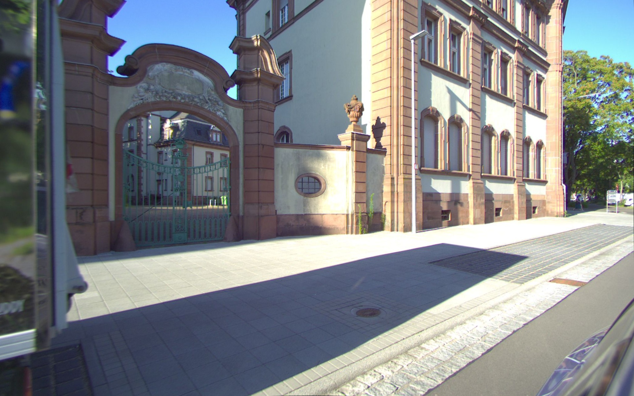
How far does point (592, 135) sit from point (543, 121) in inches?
2096

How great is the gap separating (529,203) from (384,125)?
43.0ft

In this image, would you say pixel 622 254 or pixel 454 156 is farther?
pixel 454 156

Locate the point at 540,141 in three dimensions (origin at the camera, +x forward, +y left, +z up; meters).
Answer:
(21.26, -14.76, 3.32)

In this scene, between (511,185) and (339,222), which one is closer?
(339,222)

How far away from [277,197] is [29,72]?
929 centimetres

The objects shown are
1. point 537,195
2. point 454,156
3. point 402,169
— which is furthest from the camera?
point 537,195

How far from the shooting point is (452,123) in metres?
15.3

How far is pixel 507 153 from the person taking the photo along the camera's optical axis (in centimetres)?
1890

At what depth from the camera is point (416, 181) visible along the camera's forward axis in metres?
12.3

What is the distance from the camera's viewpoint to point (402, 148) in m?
12.5

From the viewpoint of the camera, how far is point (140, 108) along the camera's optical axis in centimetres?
864

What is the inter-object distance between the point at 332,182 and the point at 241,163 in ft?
10.4

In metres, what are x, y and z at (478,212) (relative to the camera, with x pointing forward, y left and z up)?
(15.75, -7.97, -0.83)

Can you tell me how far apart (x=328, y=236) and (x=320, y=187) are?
190cm

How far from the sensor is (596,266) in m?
7.04

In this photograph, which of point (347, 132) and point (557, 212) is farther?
point (557, 212)

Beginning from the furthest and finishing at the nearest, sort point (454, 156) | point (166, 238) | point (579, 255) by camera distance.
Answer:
point (454, 156) → point (166, 238) → point (579, 255)

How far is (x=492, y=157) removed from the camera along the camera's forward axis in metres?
17.7

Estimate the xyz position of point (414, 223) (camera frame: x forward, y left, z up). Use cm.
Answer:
(1235, -382, -108)

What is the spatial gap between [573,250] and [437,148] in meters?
6.70

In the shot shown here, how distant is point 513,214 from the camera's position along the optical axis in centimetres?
1866

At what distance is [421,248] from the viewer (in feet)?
28.4
